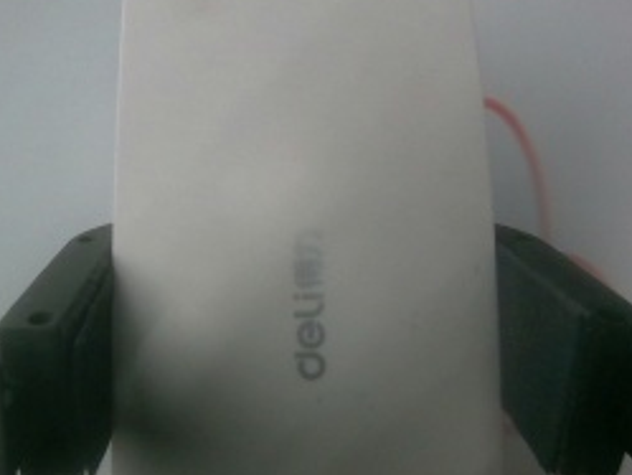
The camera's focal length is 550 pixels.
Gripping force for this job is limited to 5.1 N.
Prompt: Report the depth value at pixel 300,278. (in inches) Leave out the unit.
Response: 3

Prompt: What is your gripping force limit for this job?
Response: 5.1 N

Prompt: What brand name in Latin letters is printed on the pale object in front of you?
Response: deli

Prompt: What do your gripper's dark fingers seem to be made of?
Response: They seem to be made of black plastic or rubber.

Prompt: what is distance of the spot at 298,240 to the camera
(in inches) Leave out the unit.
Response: 3

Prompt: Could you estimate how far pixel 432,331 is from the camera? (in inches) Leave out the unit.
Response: 4

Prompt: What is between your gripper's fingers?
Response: A pale rectangular box-like object

